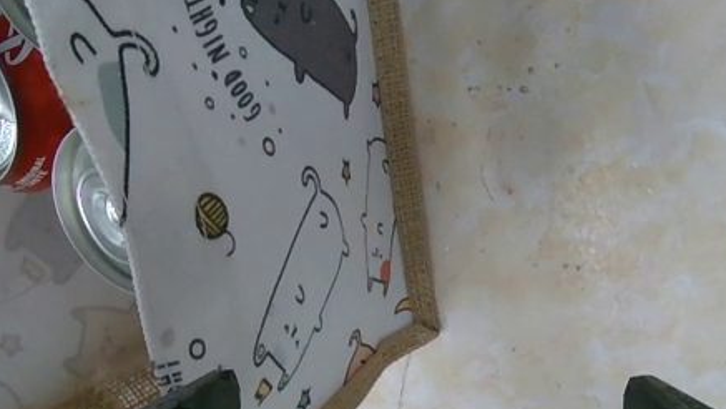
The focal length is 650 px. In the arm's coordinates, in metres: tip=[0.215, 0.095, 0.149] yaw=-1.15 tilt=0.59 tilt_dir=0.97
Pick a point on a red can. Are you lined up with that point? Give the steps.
Red can: at (40, 125)
Spot straight below the gripper: (547, 226)
Offset right in the image ≈ -0.133 m
Offset up in the image ≈ 0.048 m
Image right, in the arm's axes = (cos(yaw), sin(yaw)) = (cos(-1.15), sin(-1.15)) = (0.408, -0.913)
Image up, in the arm's axes = (-sin(yaw), cos(yaw)) = (0.913, 0.408)
Move = offset right × image right + offset up × image up = -0.133 × (0.408, -0.913) + 0.048 × (0.913, 0.408) = (-0.010, 0.141) m
New position = tip + move = (0.215, 0.095) + (-0.010, 0.141) = (0.205, 0.236) m
Length of the move = √((-0.010)² + 0.141²) = 0.141 m
Lined up (within 0.02 m)? 0.141 ≥ 0.02, so no
